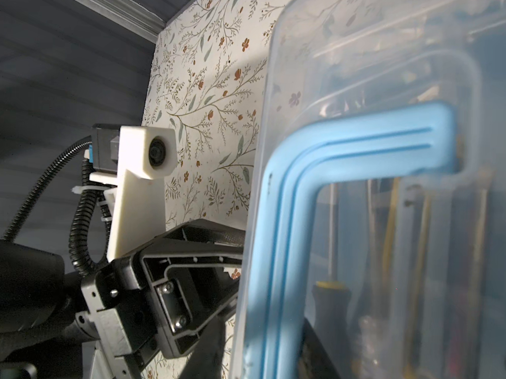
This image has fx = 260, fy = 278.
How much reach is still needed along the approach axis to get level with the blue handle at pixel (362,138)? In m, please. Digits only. 0.006
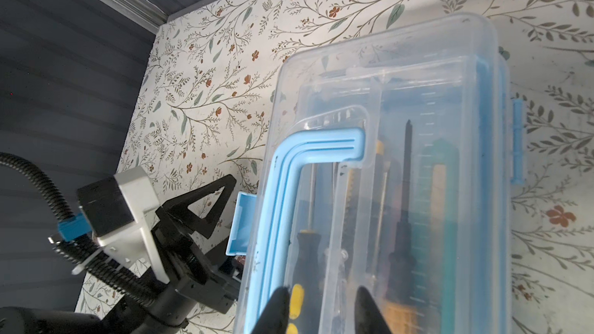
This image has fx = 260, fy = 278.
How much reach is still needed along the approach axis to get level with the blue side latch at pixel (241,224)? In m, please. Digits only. 0.117
